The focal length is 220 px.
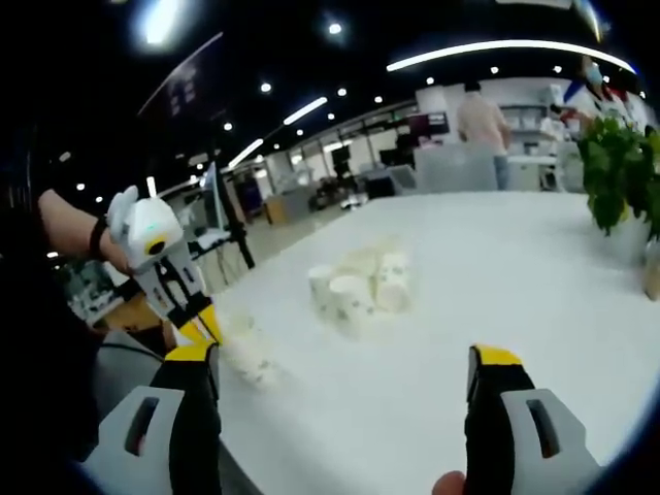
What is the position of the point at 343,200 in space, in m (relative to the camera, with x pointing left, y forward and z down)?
(-0.073, 5.512, -1.299)

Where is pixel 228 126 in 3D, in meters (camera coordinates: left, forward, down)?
(2.442, 3.727, -2.712)

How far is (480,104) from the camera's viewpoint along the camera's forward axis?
1.48m

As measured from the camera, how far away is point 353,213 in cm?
108.5

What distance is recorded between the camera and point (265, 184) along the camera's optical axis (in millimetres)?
5412

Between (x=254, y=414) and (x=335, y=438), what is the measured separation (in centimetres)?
11.5

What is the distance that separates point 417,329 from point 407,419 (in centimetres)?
14.1

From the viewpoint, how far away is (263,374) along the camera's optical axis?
23.7cm

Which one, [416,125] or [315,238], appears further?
[416,125]

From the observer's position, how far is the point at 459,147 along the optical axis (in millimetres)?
890

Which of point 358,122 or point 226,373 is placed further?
point 358,122

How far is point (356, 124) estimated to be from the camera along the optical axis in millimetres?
5084

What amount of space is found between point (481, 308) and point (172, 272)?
0.43 m

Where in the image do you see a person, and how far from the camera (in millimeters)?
(483, 119), 1531 millimeters

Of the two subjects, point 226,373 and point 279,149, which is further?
point 279,149

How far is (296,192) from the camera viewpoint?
531.2 centimetres

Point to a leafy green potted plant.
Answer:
(619, 175)

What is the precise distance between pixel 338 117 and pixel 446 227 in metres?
5.68

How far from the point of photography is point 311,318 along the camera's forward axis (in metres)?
0.39
